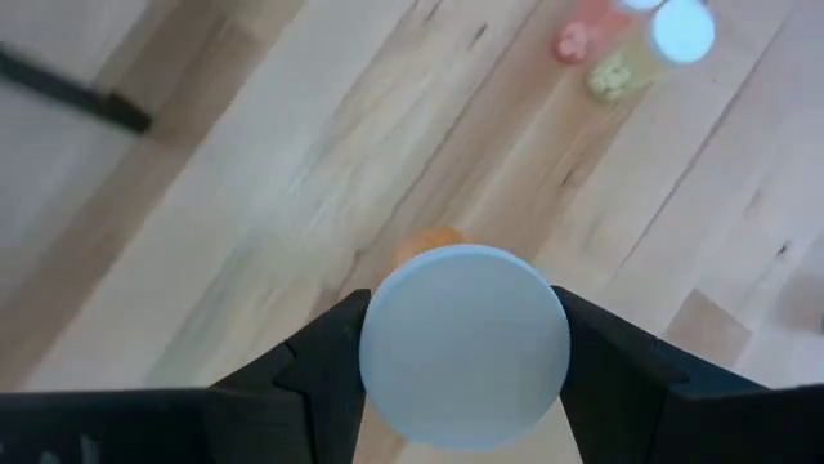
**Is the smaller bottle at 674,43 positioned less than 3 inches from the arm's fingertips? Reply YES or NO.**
NO

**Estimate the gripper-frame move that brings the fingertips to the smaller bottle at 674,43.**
3.7 inches right; 2.8 inches up; 3.5 inches forward

